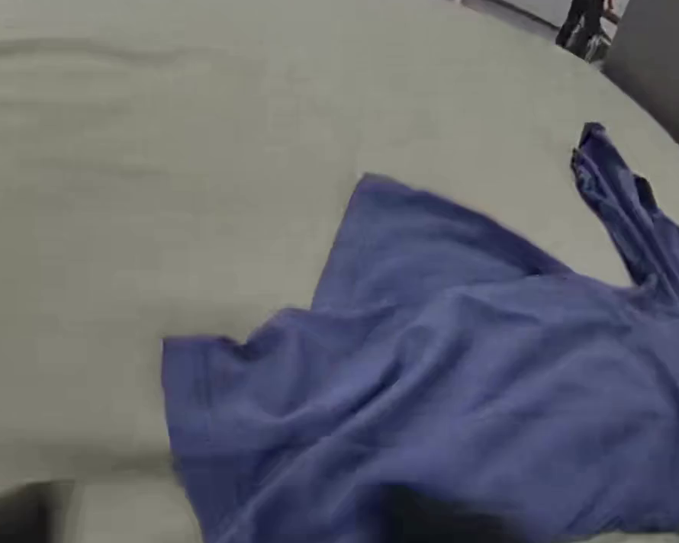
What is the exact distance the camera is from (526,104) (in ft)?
1.89

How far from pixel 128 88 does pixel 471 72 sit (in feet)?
1.60

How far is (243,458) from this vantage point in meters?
0.15

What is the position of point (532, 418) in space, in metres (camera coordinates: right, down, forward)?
(0.101, 0.070, 0.203)

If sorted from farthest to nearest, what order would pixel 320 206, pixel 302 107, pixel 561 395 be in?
pixel 302 107
pixel 320 206
pixel 561 395

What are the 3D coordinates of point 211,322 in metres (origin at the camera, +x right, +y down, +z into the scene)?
(-0.058, 0.023, 0.191)

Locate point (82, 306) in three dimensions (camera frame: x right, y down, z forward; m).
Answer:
(-0.116, 0.016, 0.173)

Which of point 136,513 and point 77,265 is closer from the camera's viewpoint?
point 136,513

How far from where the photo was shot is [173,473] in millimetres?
143

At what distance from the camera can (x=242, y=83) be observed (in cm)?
36.2

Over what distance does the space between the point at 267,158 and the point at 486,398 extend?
0.20m

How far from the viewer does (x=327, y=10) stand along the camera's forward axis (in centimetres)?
63.8

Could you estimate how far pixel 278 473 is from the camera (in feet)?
0.52

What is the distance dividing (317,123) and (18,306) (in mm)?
262

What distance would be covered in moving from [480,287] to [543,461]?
102 mm

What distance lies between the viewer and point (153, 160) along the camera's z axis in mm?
256

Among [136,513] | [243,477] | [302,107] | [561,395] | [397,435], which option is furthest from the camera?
[302,107]

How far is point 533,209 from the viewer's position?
35.9 cm

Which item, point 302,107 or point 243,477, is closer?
point 243,477

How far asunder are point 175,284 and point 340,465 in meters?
0.11

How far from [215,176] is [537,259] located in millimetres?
222

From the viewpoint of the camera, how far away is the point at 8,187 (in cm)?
20.3

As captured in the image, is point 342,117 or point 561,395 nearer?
point 561,395
